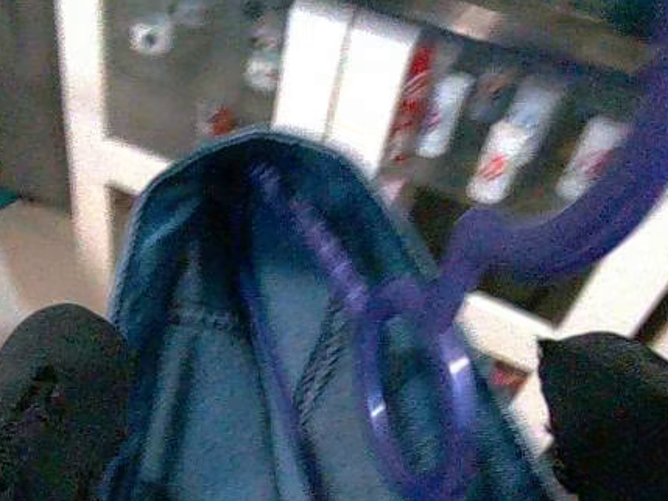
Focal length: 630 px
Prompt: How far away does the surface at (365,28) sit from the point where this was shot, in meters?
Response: About 0.62 meters

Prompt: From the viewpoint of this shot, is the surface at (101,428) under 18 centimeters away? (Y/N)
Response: Y

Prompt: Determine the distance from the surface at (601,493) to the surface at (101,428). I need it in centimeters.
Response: About 7 centimeters

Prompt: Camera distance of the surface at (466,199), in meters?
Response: About 0.73 meters

